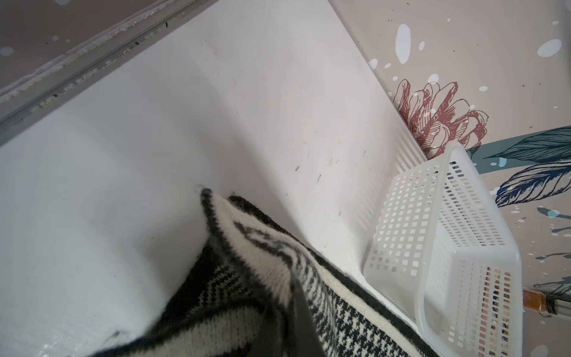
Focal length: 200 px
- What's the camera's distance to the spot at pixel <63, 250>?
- Around 15.4 cm
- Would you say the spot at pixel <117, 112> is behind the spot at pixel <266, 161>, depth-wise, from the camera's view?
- No
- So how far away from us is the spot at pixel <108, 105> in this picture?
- Around 17.9 cm
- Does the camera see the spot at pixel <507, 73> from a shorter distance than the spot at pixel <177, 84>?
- No
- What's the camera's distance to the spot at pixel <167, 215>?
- Around 19.2 cm
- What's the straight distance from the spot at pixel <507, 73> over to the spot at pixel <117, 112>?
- Around 56.7 cm
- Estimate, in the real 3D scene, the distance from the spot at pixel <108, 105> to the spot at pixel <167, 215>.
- Around 10.6 cm
